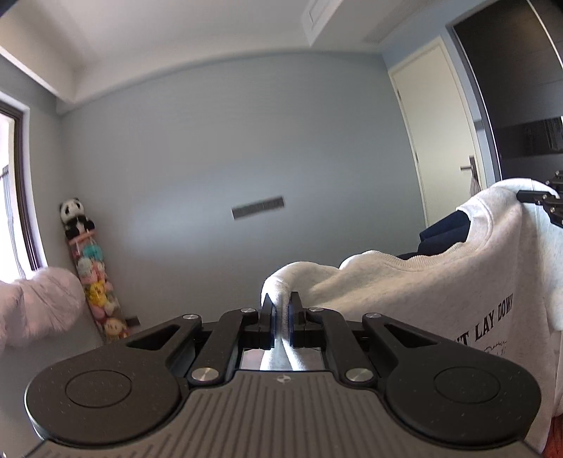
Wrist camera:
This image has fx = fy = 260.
the spot at pixel x=364, y=58 depth value (metres) = 2.27
the spot at pixel x=245, y=87 / the spot at pixel x=364, y=58 distance (metres) = 1.38
the spot at pixel x=245, y=87 distance from viewpoint (metres) = 2.04
range to the spot at pixel x=120, y=38 (metres) = 1.45
the spot at pixel x=389, y=172 distance from lens (metres) = 2.35
range the spot at pixel x=489, y=132 to the spot at pixel x=389, y=172 (metres) = 1.09
